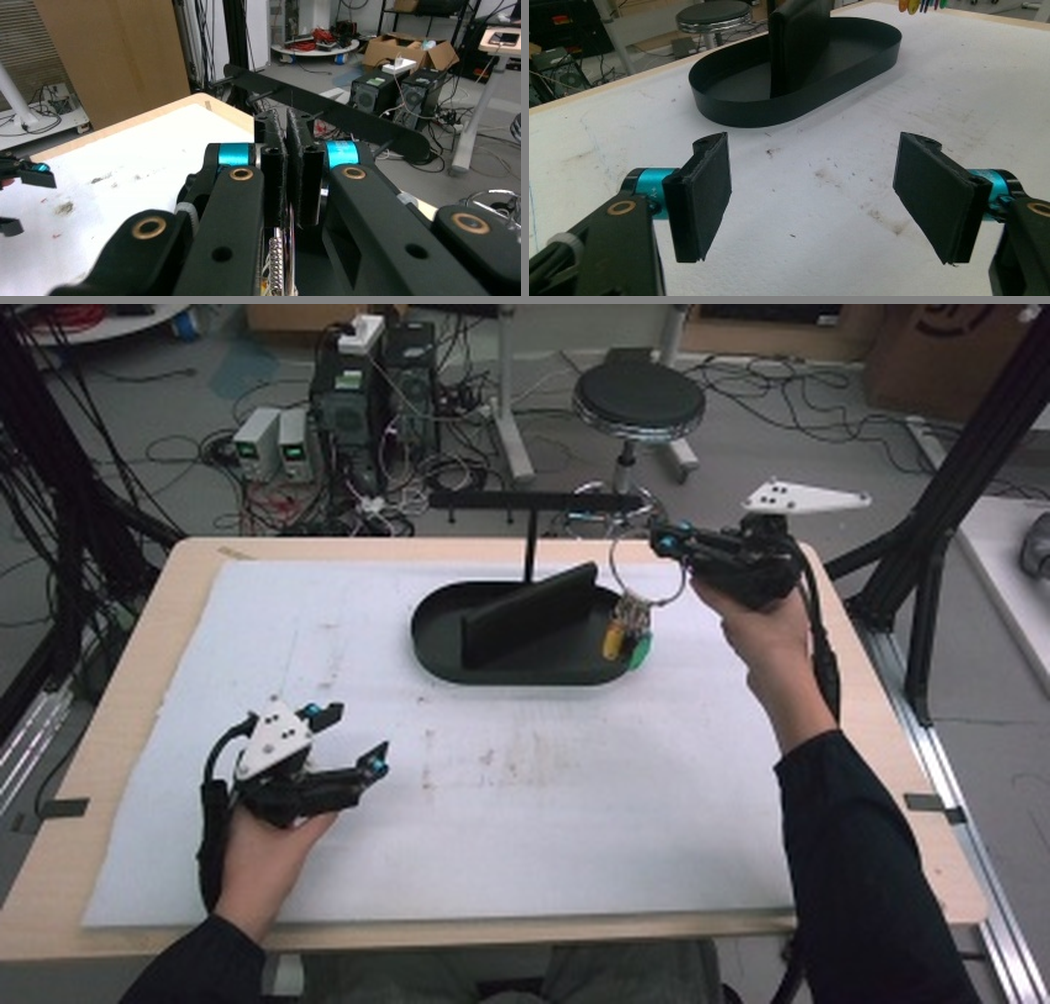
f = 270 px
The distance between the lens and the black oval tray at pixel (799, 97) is 258 mm.
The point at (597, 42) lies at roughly 2087 mm from the camera.
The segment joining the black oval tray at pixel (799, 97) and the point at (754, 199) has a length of 112 mm.
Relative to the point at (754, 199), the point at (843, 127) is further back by 60 mm.
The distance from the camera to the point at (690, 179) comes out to 74 mm.
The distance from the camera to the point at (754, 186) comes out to 204 mm.
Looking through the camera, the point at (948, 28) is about 447 mm away.
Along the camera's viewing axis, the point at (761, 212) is 186 mm out.
